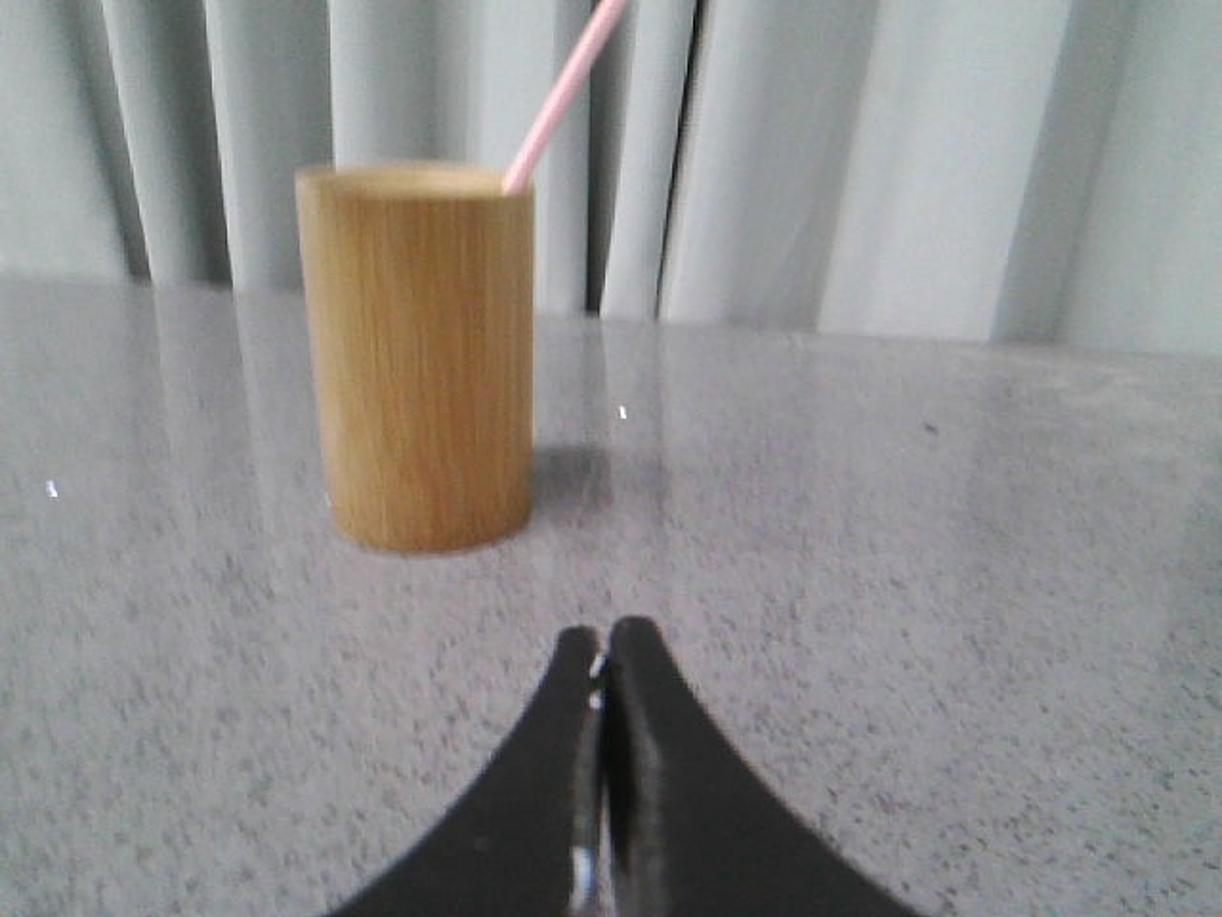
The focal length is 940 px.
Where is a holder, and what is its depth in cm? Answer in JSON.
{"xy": [419, 381], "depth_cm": 32.0}
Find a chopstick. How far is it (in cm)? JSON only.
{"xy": [560, 94], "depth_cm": 33.5}
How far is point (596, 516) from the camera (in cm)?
38.3
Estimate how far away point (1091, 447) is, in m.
0.477
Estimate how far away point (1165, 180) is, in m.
0.631
